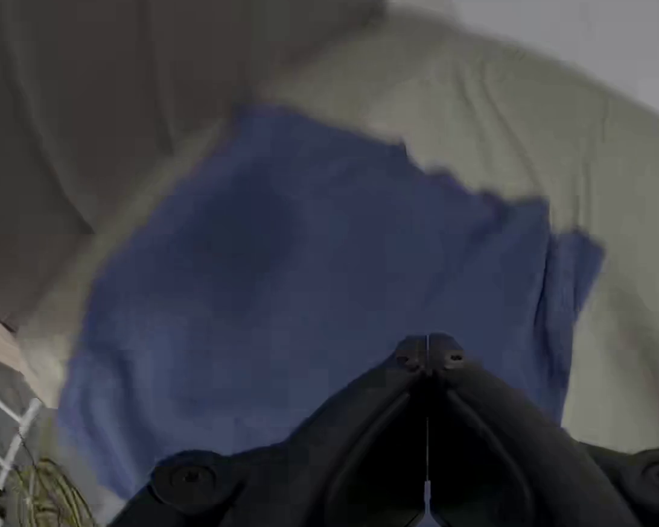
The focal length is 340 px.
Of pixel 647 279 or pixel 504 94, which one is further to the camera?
pixel 504 94

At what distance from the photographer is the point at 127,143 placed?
1.217 feet

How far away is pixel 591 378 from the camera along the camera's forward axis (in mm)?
287

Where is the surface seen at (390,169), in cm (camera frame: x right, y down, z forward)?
(7.8, -12.3, 43.4)

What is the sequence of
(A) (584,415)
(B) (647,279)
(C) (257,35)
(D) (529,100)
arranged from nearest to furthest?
(A) (584,415) → (B) (647,279) → (C) (257,35) → (D) (529,100)

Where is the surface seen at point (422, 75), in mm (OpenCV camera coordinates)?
(168, -368, 582)

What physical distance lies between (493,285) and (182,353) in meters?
0.33

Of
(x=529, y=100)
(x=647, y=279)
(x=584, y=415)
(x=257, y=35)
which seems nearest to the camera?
(x=584, y=415)

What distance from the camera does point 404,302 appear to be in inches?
13.41

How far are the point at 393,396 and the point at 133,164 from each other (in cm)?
44.3

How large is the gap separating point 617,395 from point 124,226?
0.60m

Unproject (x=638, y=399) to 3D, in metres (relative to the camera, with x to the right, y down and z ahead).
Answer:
(0.330, 0.182, 0.265)

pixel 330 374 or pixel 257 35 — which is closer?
pixel 330 374

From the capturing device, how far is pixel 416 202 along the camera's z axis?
15.99 inches

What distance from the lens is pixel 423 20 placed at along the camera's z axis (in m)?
0.76

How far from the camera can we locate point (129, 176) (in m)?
0.40

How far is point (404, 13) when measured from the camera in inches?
30.79

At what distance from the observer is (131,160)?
391 millimetres

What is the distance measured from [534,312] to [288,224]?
0.29 meters

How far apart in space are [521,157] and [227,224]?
43.9cm

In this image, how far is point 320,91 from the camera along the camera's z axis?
530 millimetres

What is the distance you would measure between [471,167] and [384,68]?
0.30 metres
